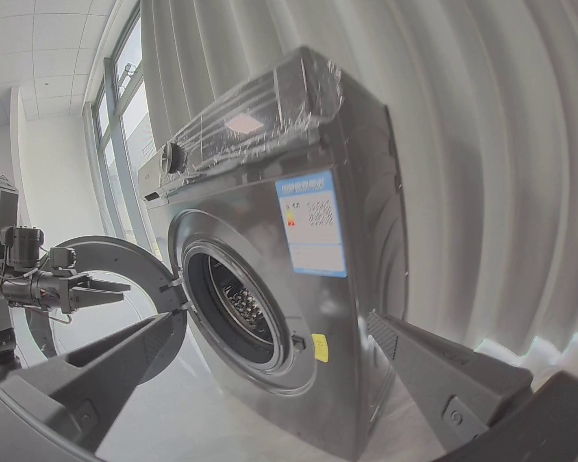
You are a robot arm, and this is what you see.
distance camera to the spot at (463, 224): 48.5 centimetres.
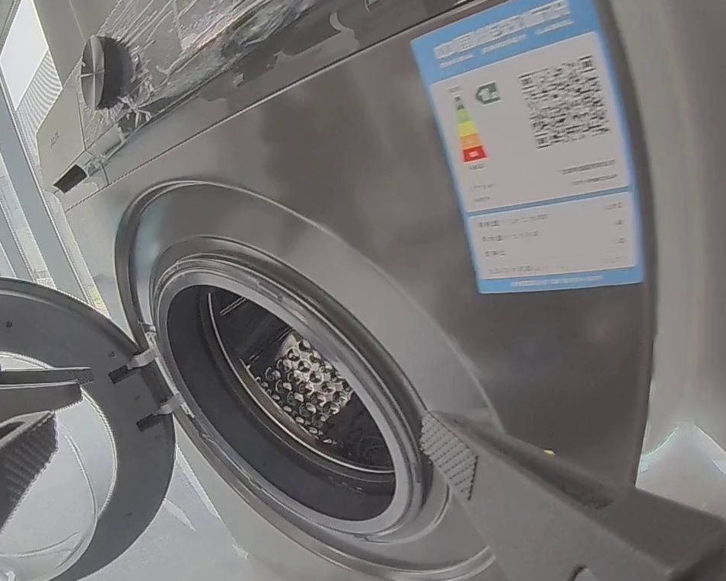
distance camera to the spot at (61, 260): 210.5 centimetres.
